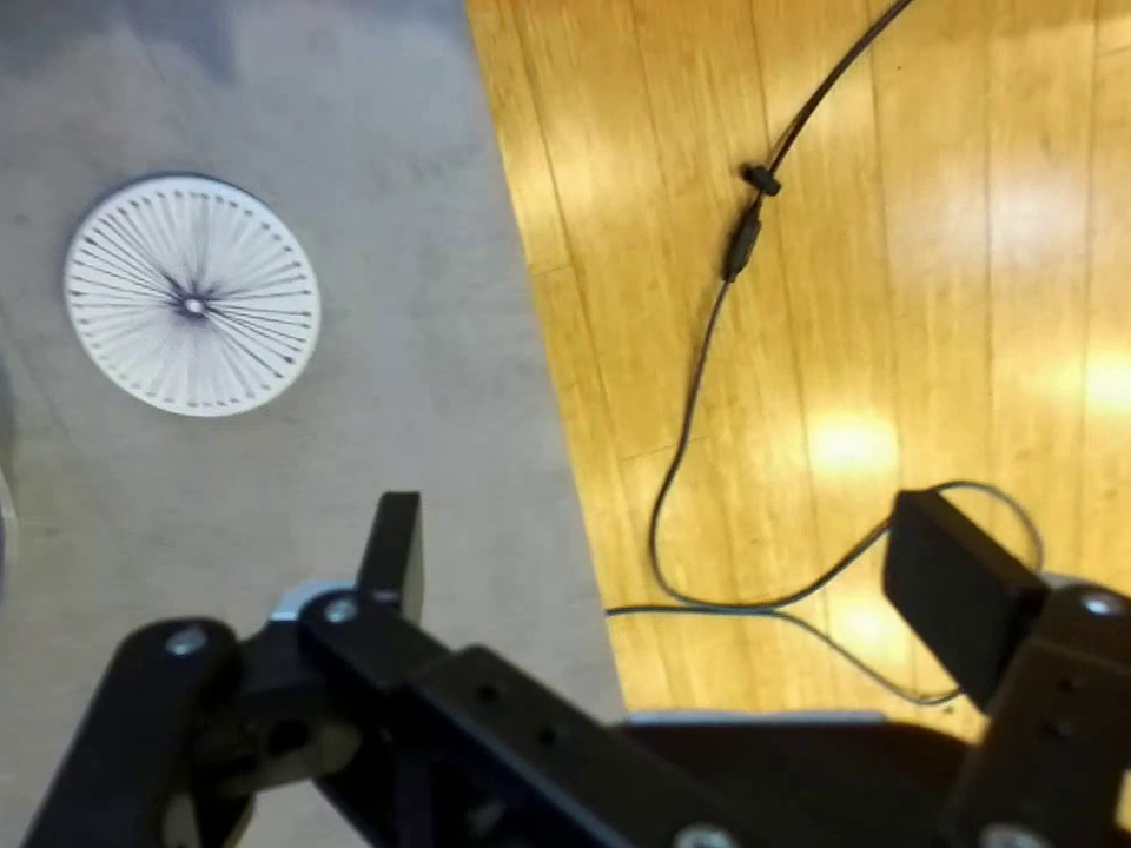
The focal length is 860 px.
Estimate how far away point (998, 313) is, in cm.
132.4
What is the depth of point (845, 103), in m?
1.187
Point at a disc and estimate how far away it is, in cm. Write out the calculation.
Pixel: (190, 290)
Edge pixels: (99, 203), (284, 389)
Apparent span = √((284 - 99)² + (389 - 203)²) = 262 px
True span ≈ 10.5 cm
Depth = focal length · true span / apparent span = 860 · 10.5 / 262 = 34.5 cm
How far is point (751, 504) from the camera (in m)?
1.449
